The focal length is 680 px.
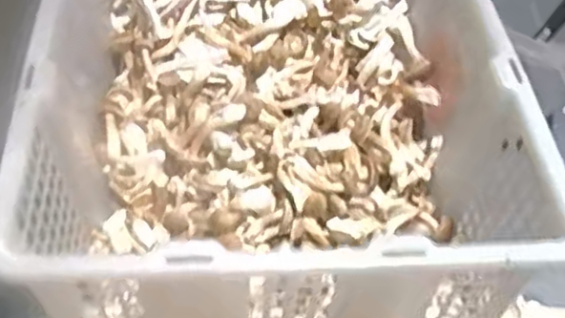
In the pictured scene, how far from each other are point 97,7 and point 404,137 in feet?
1.04

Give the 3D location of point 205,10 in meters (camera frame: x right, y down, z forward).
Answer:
(-0.076, -0.147, 0.666)

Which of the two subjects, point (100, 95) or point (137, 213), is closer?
point (137, 213)

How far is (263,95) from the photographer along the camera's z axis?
2.009 ft

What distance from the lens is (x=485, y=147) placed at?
57.8 centimetres

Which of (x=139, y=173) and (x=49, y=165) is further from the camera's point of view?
(x=139, y=173)

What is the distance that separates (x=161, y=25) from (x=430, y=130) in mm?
273

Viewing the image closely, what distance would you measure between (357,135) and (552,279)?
8.01 inches

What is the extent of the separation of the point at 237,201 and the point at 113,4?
277 mm

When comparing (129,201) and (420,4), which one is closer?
(129,201)

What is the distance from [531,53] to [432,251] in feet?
0.90

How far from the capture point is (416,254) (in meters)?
0.39

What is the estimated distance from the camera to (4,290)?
529mm

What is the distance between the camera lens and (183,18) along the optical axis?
2.139 ft

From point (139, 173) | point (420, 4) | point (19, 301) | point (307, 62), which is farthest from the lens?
point (420, 4)

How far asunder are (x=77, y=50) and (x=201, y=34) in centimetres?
11.6

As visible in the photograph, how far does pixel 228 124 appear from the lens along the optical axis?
1.915ft

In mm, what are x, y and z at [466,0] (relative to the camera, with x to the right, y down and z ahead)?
(164, -142, 602)

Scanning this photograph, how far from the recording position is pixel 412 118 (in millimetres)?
644

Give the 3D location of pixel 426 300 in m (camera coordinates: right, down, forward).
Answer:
(0.116, 0.114, 0.560)

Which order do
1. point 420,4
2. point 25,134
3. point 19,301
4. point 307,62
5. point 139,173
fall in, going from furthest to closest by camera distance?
point 420,4 > point 307,62 > point 139,173 > point 19,301 > point 25,134

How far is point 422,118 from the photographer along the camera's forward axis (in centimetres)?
65.4

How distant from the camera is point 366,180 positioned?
0.59m
